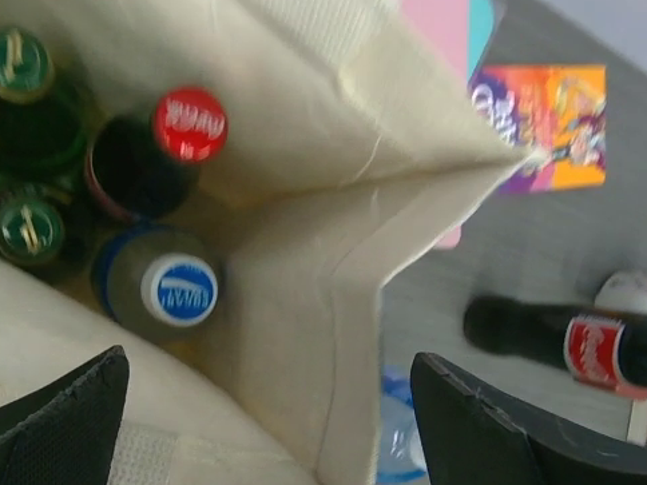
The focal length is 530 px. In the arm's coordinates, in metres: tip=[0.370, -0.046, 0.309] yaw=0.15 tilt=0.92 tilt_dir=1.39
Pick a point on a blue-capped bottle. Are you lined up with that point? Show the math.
Blue-capped bottle: pixel (155, 275)
Where the gripper would land, going straight down: (196, 329)
Gap right in the picture ≈ -0.018 m
Gap up in the picture ≈ 0.023 m
Picture right, in the arm's axes = (cos(yaw), sin(yaw)) = (cos(0.15), sin(0.15)) = (0.989, 0.149)
Picture up, in the arm's axes = (-sin(yaw), cos(yaw)) = (-0.149, 0.989)
Move = gap right × picture right + gap up × picture up = -0.018 × (0.989, 0.149) + 0.023 × (-0.149, 0.989) = (-0.021, 0.020) m
New position = tip + move = (0.370, -0.046) + (-0.021, 0.020) = (0.349, -0.026) m
Distance to move = √((-0.021)² + 0.020²) = 0.029 m
Lined up (within 0.02 m)? 0.029 ≥ 0.02, so no
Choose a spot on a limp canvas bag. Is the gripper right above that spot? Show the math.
Limp canvas bag: pixel (360, 155)
Where the gripper would land, going straight down: (196, 329)
Gap right in the picture ≈ 0.050 m
Gap up in the picture ≈ 0.068 m
Picture right, in the arm's axes = (cos(yaw), sin(yaw)) = (cos(0.15), sin(0.15)) = (0.989, 0.149)
Picture up, in the arm's axes = (-sin(yaw), cos(yaw)) = (-0.149, 0.989)
Move = gap right × picture right + gap up × picture up = 0.050 × (0.989, 0.149) + 0.068 × (-0.149, 0.989) = (0.039, 0.075) m
New position = tip + move = (0.370, -0.046) + (0.039, 0.075) = (0.409, 0.029) m
Distance to move = √(0.039² + 0.075²) = 0.085 m
Lined up (within 0.02 m)? 0.085 ≥ 0.02, so no
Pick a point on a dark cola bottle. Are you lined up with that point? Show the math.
Dark cola bottle: pixel (610, 349)
Where the gripper would land, going straight down: (196, 329)
Gap right in the picture ≈ 0.337 m
Gap up in the picture ≈ -0.034 m
Picture right, in the arm's axes = (cos(yaw), sin(yaw)) = (cos(0.15), sin(0.15)) = (0.989, 0.149)
Picture up, in the arm's axes = (-sin(yaw), cos(yaw)) = (-0.149, 0.989)
Move = gap right × picture right + gap up × picture up = 0.337 × (0.989, 0.149) + (-0.034) × (-0.149, 0.989) = (0.338, 0.017) m
New position = tip + move = (0.370, -0.046) + (0.338, 0.017) = (0.708, -0.029) m
Distance to move = √(0.338² + 0.017²) = 0.338 m
Lined up (within 0.02 m)? 0.338 ≥ 0.02, so no
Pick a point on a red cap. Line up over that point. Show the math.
Red cap: pixel (191, 122)
Where the gripper would land, going straight down: (196, 329)
Gap right in the picture ≈ -0.012 m
Gap up in the picture ≈ 0.077 m
Picture right, in the arm's axes = (cos(yaw), sin(yaw)) = (cos(0.15), sin(0.15)) = (0.989, 0.149)
Picture up, in the arm's axes = (-sin(yaw), cos(yaw)) = (-0.149, 0.989)
Move = gap right × picture right + gap up × picture up = -0.012 × (0.989, 0.149) + 0.077 × (-0.149, 0.989) = (-0.023, 0.074) m
New position = tip + move = (0.370, -0.046) + (-0.023, 0.074) = (0.347, 0.028) m
Distance to move = √((-0.023)² + 0.074²) = 0.077 m
Lined up before moving (within 0.02 m)? 0.077 ≥ 0.02, so no
